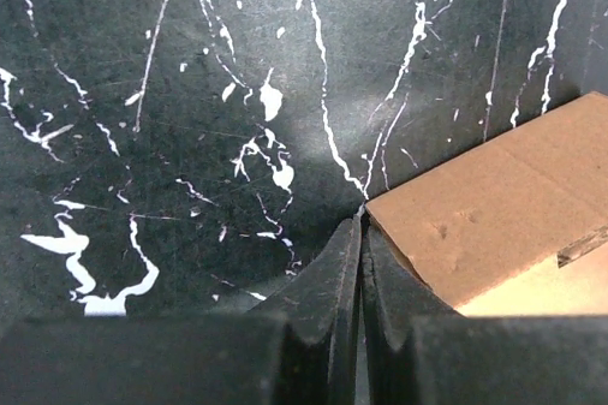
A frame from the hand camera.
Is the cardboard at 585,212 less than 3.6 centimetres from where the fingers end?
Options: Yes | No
No
